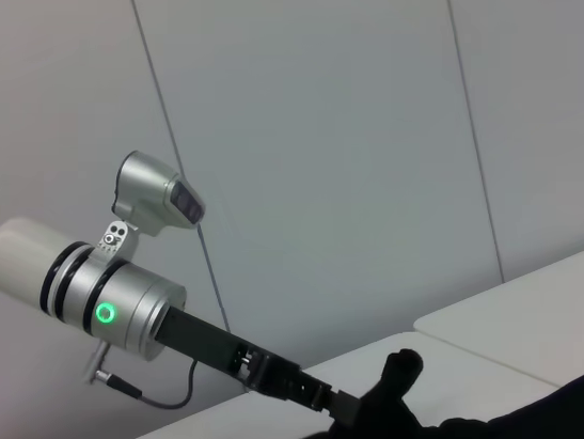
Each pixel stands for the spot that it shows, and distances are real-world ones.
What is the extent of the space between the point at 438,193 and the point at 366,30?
23.7 centimetres

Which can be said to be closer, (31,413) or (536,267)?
(31,413)

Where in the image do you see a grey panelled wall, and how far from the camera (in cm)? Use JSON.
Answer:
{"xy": [368, 127], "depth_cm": 84.0}

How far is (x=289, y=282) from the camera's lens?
832 mm

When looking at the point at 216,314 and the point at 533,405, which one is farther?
the point at 216,314

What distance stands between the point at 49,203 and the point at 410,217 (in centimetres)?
45.6

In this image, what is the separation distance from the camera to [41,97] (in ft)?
2.36

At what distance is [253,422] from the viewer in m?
0.68

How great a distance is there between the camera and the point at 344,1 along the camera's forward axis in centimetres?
80.9

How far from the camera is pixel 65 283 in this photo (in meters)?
0.46

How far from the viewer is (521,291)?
0.85m

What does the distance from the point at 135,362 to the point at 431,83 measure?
1.704 feet

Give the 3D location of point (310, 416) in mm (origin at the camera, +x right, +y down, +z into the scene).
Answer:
(19, 201, 663)

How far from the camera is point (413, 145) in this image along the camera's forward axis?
86.2cm

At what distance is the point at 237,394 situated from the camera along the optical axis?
2.689ft

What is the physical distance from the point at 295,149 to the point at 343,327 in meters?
0.25

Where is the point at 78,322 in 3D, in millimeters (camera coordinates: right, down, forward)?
(-153, 73, 464)

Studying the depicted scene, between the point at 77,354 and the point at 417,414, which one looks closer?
the point at 417,414
